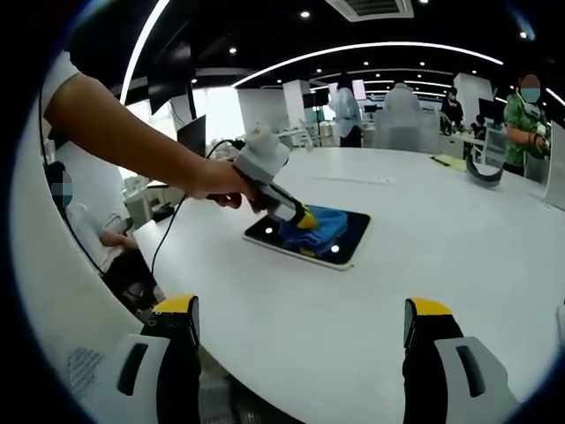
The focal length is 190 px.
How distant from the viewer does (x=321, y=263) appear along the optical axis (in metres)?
0.27

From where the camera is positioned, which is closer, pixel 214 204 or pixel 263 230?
pixel 263 230

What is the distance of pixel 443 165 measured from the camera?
62.5 centimetres

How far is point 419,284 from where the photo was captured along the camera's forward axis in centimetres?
19.8

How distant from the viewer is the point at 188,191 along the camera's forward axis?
232 millimetres

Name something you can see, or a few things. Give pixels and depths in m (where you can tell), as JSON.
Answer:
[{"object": "black ceiling", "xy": [265, 36]}, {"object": "dark monitor", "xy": [190, 134], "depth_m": 0.818}]

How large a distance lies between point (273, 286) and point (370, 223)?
8.73 inches

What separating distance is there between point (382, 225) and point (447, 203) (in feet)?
0.74

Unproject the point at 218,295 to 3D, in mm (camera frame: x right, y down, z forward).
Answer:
(-113, 117, 245)

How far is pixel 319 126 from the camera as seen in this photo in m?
3.94

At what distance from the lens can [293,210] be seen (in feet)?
0.95

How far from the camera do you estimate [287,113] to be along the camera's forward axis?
574.9 cm

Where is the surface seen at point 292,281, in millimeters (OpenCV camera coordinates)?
(-2, 91, 255)

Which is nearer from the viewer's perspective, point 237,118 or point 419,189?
point 419,189

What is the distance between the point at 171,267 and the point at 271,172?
28.3cm

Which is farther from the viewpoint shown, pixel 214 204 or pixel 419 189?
pixel 214 204

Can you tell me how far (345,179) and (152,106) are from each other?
122.5 cm

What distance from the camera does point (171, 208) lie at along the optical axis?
2.006 ft
